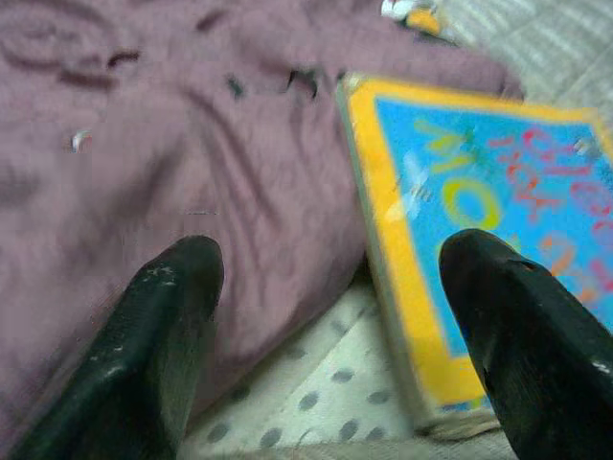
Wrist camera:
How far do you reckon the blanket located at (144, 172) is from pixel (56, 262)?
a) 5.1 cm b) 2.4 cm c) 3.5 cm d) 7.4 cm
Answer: c
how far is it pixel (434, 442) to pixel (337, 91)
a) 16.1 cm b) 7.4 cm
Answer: a
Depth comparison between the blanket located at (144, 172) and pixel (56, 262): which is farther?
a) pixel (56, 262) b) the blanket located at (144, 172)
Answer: b
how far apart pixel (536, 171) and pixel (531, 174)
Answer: 0.6 cm
